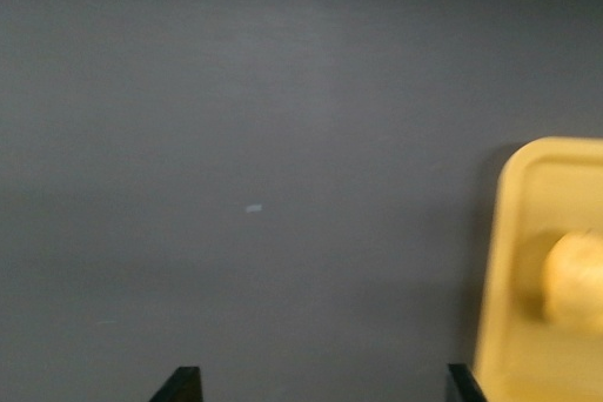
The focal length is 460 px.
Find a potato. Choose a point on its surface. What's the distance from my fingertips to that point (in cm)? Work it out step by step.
Where the fingertips would meet: at (325, 398), depth ≈ 16.4 cm
Potato: at (585, 280), depth ≈ 36.4 cm
Ahead = object depth − fingertip depth = 36.4 − 16.4 = 20.0 cm
Right of the fingertips ≈ 19.7 cm
Down from the fingertips ≈ -1.9 cm
Total distance = √(ahead² + right² + down²) = √(20.0² + 19.7² + (-1.9)²) = 28.1 cm
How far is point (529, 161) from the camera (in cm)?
38.1
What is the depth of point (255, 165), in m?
0.435
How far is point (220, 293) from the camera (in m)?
0.469
